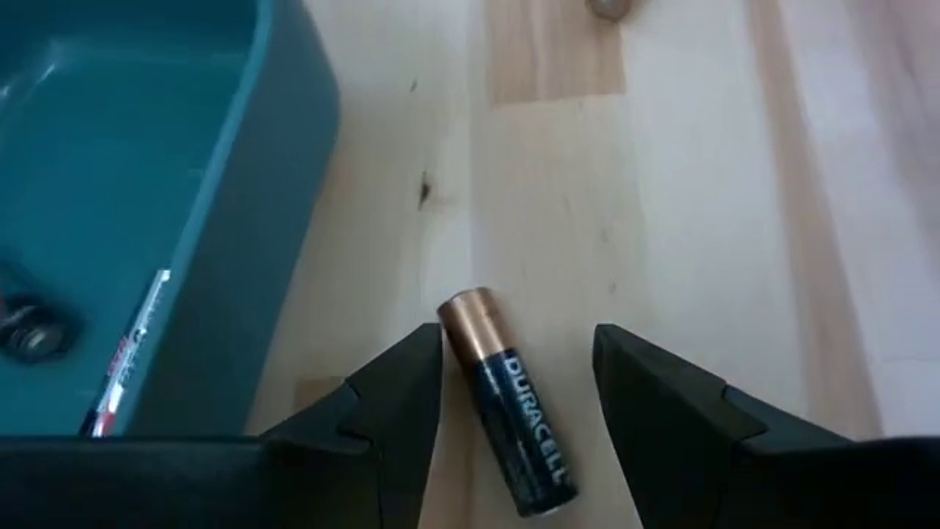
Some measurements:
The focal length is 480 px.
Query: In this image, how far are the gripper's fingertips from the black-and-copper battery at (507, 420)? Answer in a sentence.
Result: The distance from the fingertips to the black-and-copper battery at (507, 420) is 0.015 metres.
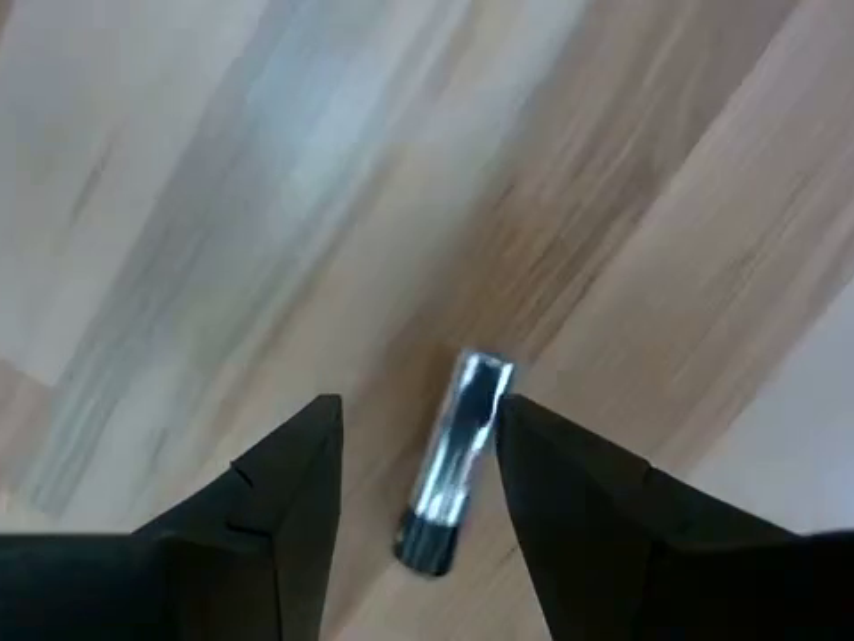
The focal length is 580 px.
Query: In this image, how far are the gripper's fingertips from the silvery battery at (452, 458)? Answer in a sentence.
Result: The distance from the fingertips to the silvery battery at (452, 458) is 0.018 metres.
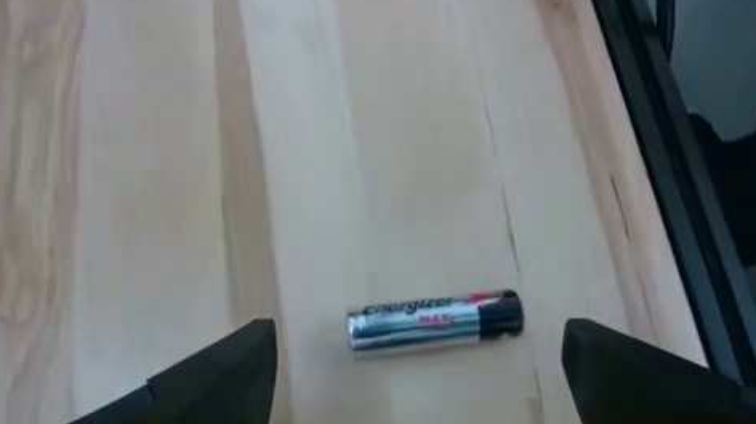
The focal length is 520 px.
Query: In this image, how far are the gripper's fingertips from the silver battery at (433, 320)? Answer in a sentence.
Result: The distance from the fingertips to the silver battery at (433, 320) is 0.036 metres.
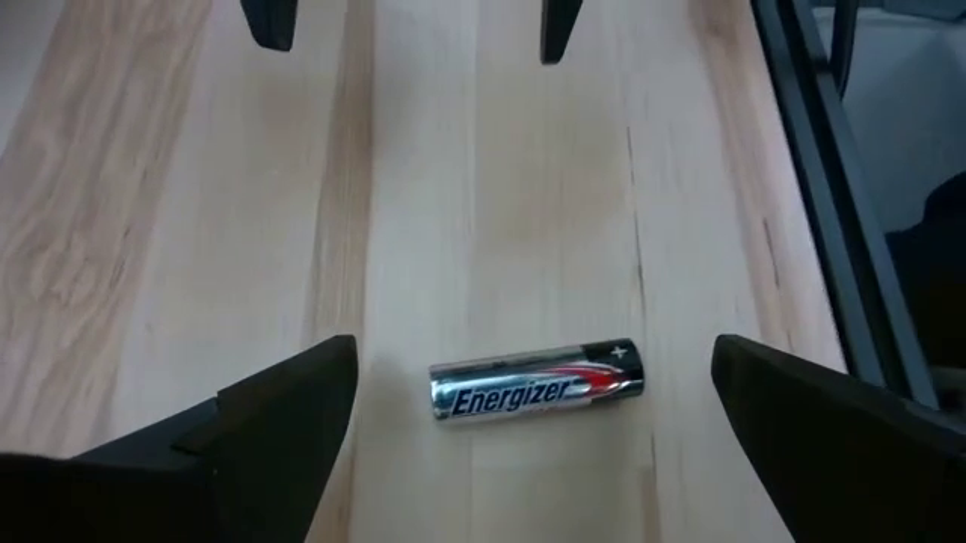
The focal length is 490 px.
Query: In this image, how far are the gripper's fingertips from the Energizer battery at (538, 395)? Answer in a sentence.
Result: The distance from the fingertips to the Energizer battery at (538, 395) is 0.010 metres.
